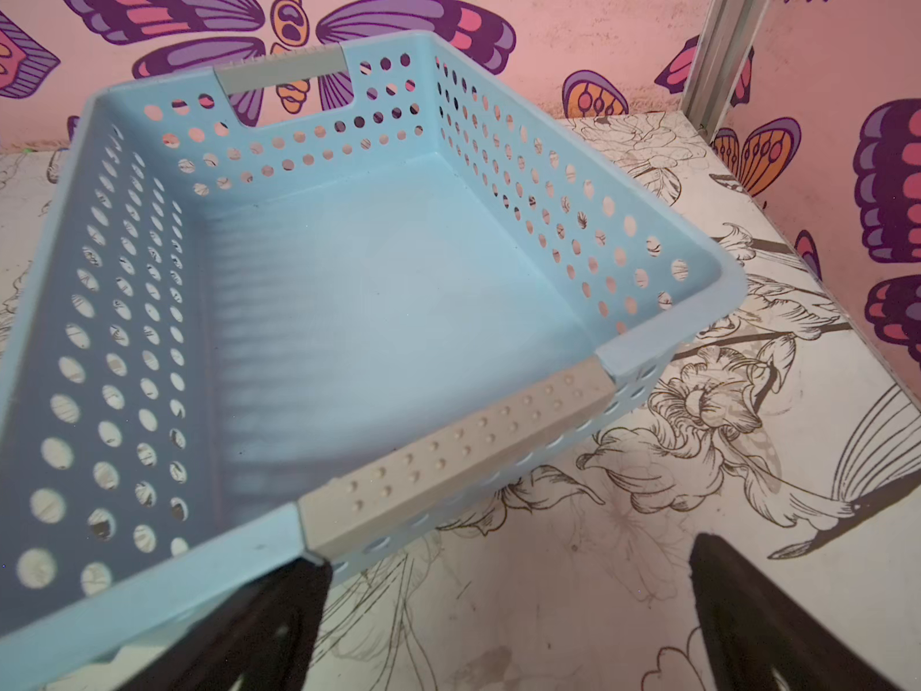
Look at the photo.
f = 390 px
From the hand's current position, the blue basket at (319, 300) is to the left.
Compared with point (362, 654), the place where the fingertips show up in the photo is higher.
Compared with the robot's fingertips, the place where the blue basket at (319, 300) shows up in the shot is higher.
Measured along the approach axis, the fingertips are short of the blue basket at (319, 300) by 16 centimetres.
